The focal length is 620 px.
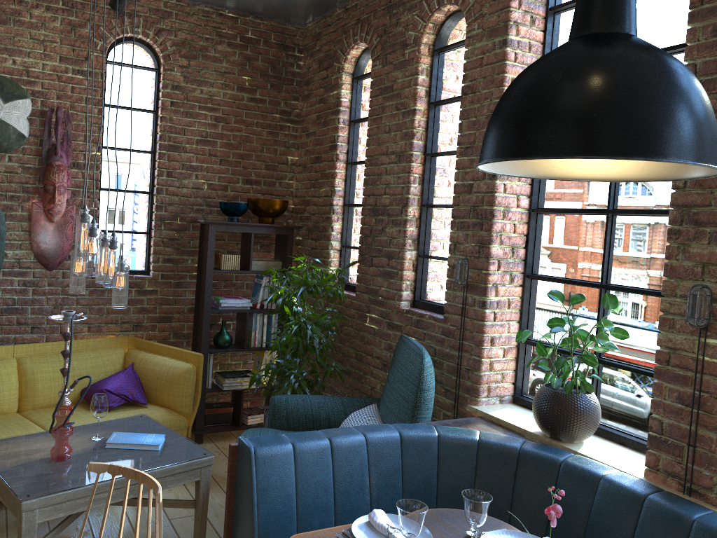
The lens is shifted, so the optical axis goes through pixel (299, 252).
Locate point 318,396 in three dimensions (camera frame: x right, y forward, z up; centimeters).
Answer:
(11, 367, -85)

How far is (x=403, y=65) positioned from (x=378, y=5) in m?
0.57

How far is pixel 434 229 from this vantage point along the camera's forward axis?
3.73 m

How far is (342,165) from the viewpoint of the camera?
4.59m

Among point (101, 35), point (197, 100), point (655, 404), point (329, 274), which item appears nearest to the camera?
point (655, 404)

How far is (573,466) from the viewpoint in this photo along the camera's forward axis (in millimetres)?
2428

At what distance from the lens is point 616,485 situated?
89.3 inches

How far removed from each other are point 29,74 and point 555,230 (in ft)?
11.5

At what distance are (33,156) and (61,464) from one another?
2303 millimetres

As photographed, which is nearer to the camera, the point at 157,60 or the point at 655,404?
the point at 655,404

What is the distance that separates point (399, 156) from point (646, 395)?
6.25ft

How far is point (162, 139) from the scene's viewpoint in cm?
466

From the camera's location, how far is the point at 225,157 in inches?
192

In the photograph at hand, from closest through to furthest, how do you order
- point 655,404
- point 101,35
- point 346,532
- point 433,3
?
point 346,532 → point 655,404 → point 433,3 → point 101,35

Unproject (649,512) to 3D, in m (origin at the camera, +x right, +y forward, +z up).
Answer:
(1.21, 2.14, -0.90)

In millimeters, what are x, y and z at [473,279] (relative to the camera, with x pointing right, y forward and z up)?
(903, 3206, -135)

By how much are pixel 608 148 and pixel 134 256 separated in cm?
401

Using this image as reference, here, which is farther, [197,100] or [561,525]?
[197,100]

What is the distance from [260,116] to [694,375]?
11.9ft

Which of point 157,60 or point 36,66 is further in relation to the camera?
point 157,60

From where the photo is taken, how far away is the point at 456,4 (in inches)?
135

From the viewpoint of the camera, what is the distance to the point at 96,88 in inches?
175

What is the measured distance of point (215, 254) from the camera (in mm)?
4722
